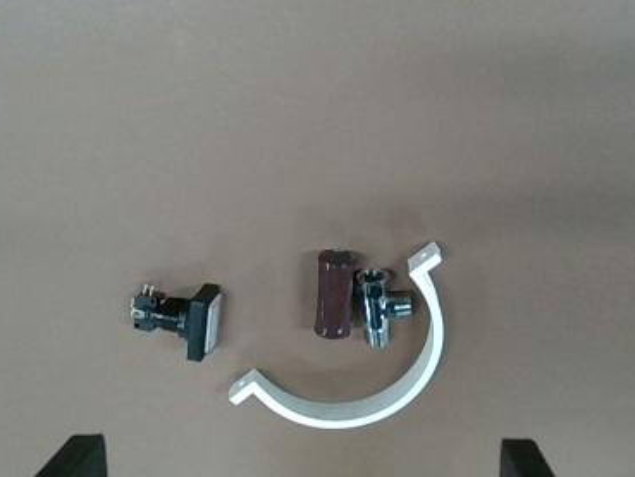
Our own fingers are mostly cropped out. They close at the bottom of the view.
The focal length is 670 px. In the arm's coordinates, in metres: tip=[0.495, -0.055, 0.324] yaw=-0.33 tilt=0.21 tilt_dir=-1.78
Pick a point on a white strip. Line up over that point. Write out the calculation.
White strip: pixel (314, 414)
Going straight down, the gripper lands at: (317, 173)
Error right in the image ≈ -0.008 m
Error up in the image ≈ -0.194 m
Image right, in the arm's axes = (cos(yaw), sin(yaw)) = (cos(-0.33), sin(-0.33)) = (0.946, -0.324)
Image up, in the arm's axes = (-sin(yaw), cos(yaw)) = (0.324, 0.946)
Move = error right · image right + error up · image up = -0.008 · (0.946, -0.324) + (-0.194) · (0.324, 0.946) = (-0.070, -0.181) m
Target = tip + move = (0.495, -0.055) + (-0.070, -0.181) = (0.425, -0.236) m
Length of the move = √((-0.070)² + (-0.181)²) = 0.194 m
Lined up before moving (within 0.02 m)? 0.194 ≥ 0.02, so no
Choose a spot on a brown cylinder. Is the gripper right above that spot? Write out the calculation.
Brown cylinder: pixel (336, 266)
Going straight down, the gripper lands at: (317, 173)
Error right in the image ≈ 0.012 m
Error up in the image ≈ -0.063 m
Image right, in the arm's axes = (cos(yaw), sin(yaw)) = (cos(-0.33), sin(-0.33)) = (0.946, -0.324)
Image up, in the arm's axes = (-sin(yaw), cos(yaw)) = (0.324, 0.946)
Move = error right · image right + error up · image up = 0.012 · (0.946, -0.324) + (-0.063) · (0.324, 0.946) = (-0.009, -0.063) m
Target = tip + move = (0.495, -0.055) + (-0.009, -0.063) = (0.486, -0.118) m
Length of the move = √((-0.009)² + (-0.063)²) = 0.064 m
Lined up (within 0.02 m)? 0.064 ≥ 0.02, so no
